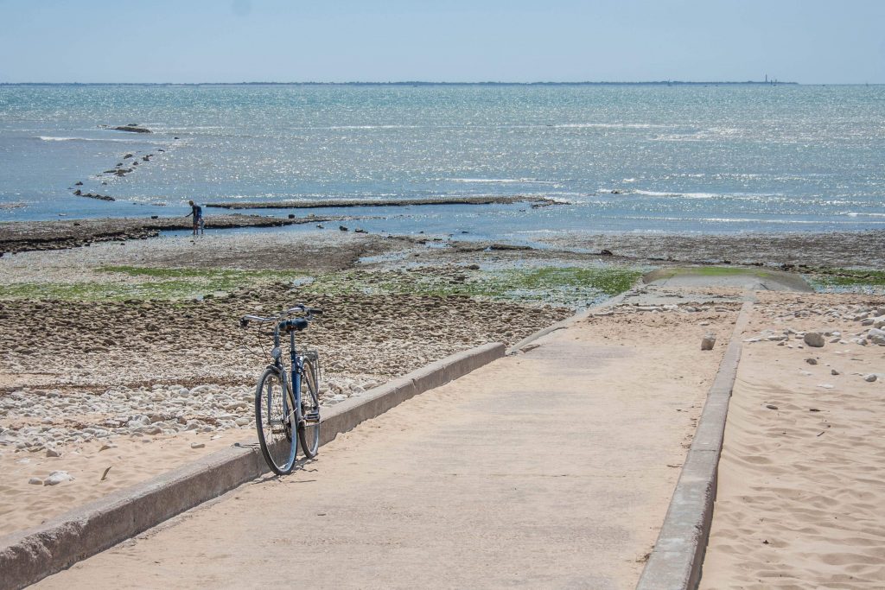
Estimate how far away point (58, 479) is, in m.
8.094
